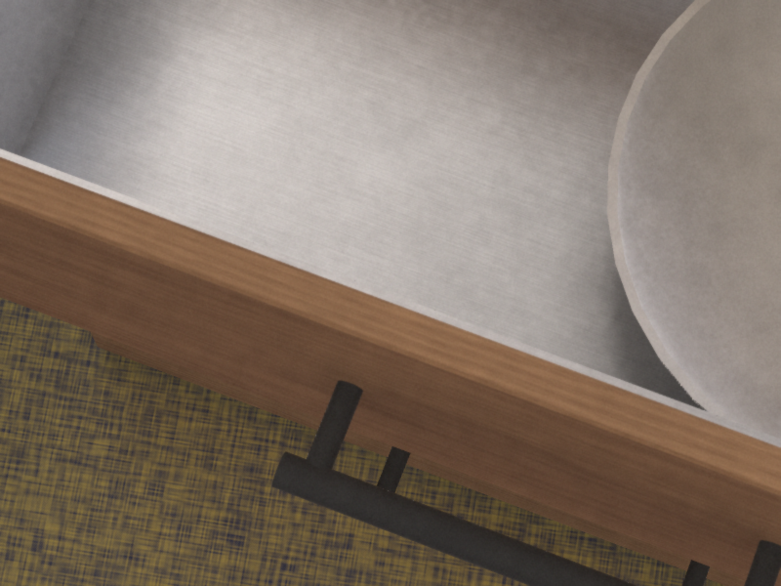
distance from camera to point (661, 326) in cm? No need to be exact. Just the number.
67
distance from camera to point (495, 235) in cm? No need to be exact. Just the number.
72
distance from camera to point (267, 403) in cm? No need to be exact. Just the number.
95
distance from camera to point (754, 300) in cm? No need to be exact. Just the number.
70
